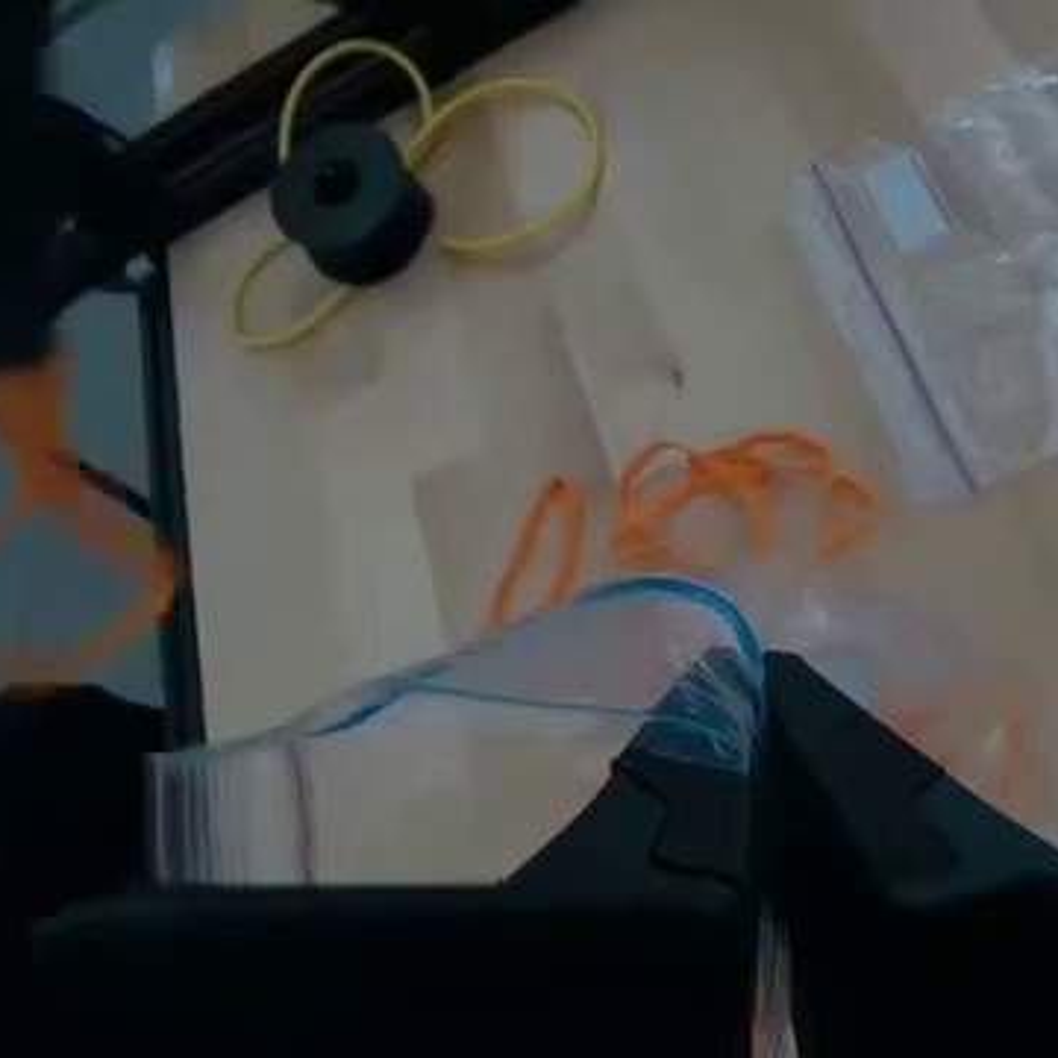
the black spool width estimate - 76 mm
